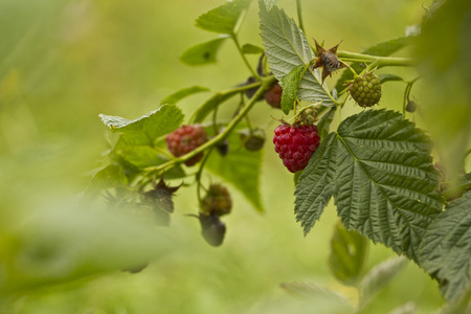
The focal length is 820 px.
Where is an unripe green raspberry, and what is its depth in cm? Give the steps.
Position in the image: (365, 90)
Edge pixels: (362, 106), (369, 72)
Size in the image = √((369 - 362)² + (106 - 72)²) = 35 px
Real size ≈ 1.3 cm
Depth = focal length · real size / size in the image = 820 · 1.3 / 35 = 30.5 cm
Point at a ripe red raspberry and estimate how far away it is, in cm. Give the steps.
Position in the image: (295, 144)
Edge pixels: (289, 170), (301, 126)
Size in the image = √((301 - 289)² + (170 - 126)²) = 46 px
Real size ≈ 1.9 cm
Depth = focal length · real size / size in the image = 820 · 1.9 / 46 = 33.9 cm
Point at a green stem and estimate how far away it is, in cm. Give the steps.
Position in the image: (220, 135)
Edge pixels: (147, 171), (275, 81)
Size in the image = √((275 - 147)² + (171 - 81)²) = 156 px
Real size ≈ 7.6 cm
Depth = focal length · real size / size in the image = 820 · 7.6 / 156 = 39.9 cm
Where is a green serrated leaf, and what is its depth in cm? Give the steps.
Position in the image: (374, 180)
Edge pixels: (315, 152), (440, 211)
Size in the image = √((440 - 315)² + (211 - 152)²) = 138 px
Real size ≈ 5.4 cm
Depth = focal length · real size / size in the image = 820 · 5.4 / 138 = 32.1 cm
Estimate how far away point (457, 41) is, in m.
0.196
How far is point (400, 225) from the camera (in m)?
0.305
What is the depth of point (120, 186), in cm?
39.0
